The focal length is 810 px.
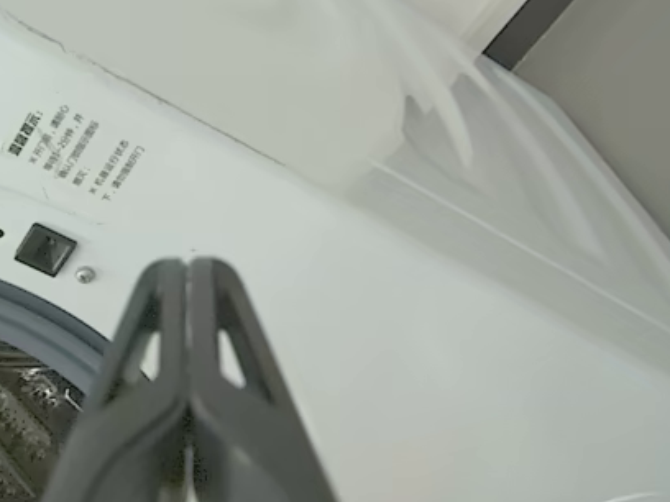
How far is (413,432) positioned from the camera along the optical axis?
447 mm

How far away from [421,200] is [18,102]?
20.2 centimetres

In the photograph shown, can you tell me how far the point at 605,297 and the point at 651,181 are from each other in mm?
332

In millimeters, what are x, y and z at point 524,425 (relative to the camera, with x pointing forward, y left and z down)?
(457, -98, 92)

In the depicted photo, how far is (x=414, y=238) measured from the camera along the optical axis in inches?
14.62

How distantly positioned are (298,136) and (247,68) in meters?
0.051

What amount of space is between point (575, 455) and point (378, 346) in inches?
5.90

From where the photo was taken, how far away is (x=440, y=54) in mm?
776

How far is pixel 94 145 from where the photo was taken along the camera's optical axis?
0.311 m

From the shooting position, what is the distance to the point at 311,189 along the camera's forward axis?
0.344 metres

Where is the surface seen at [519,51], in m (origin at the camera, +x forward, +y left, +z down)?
(1.013, -0.213, -0.237)

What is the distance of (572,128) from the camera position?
887 mm

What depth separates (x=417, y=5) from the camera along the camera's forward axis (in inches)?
37.84

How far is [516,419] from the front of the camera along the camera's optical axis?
17.82 inches

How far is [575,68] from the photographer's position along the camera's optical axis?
94.0 centimetres

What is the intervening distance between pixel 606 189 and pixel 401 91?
26.3cm

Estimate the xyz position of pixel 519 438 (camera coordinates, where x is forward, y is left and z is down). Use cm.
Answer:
(46.4, -9.6, 10.0)
